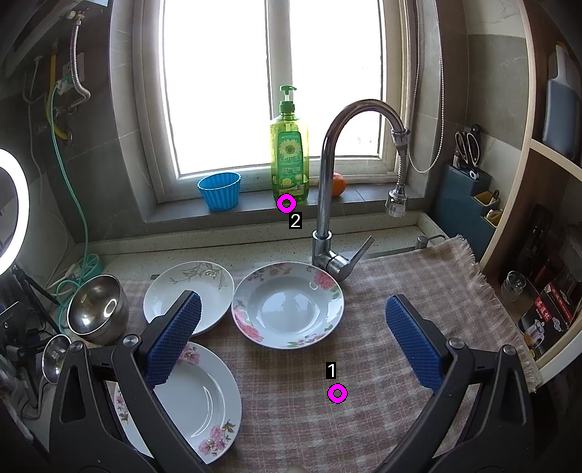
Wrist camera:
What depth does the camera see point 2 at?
Somewhere near 557 mm.

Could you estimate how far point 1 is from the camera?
241 mm, roughly.

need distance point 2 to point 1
About 433 mm, straight-line.

